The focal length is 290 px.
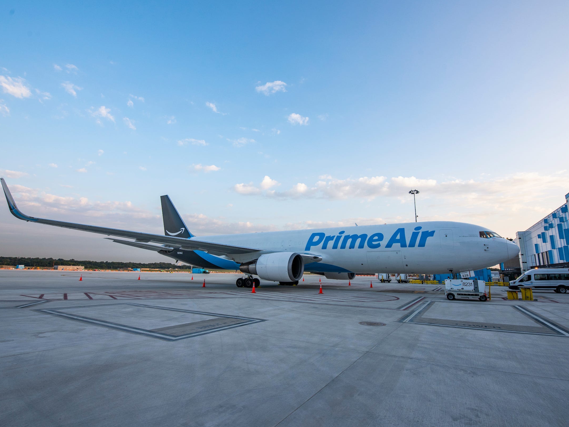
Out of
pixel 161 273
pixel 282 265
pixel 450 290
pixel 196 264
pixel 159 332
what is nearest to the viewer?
pixel 159 332

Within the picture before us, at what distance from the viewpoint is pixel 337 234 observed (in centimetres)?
2034

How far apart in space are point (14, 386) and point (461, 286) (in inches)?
626

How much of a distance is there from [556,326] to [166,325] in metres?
9.78

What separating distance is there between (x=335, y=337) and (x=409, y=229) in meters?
13.7

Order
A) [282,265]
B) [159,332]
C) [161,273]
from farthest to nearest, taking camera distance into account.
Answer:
1. [161,273]
2. [282,265]
3. [159,332]

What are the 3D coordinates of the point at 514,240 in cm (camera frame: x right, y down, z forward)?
(5626, 667, 7131)

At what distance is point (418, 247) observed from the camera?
1689 cm

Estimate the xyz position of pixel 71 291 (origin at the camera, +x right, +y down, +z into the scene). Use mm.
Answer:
(-11265, 4128, 15396)

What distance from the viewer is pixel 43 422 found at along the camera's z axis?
2614 mm

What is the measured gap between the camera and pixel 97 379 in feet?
11.8

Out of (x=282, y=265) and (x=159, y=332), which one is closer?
(x=159, y=332)

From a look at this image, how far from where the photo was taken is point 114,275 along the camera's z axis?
41481 millimetres

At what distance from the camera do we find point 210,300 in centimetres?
1215

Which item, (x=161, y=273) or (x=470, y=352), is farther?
(x=161, y=273)

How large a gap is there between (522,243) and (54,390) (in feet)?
291

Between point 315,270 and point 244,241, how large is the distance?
6637 millimetres

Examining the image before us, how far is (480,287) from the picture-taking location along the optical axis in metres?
13.6

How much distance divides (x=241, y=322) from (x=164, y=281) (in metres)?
24.9

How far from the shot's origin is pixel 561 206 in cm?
4271

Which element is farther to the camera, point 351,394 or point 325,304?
point 325,304

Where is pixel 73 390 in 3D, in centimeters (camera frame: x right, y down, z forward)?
(-237, 200, 328)

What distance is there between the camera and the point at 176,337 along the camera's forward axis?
18.8ft
